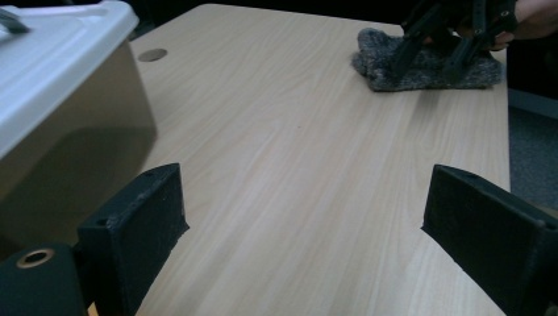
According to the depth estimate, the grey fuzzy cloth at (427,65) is 0.358 metres from the camera.
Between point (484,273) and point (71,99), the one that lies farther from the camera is point (71,99).
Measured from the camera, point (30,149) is 0.166 metres away.
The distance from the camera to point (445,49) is 0.352 metres.
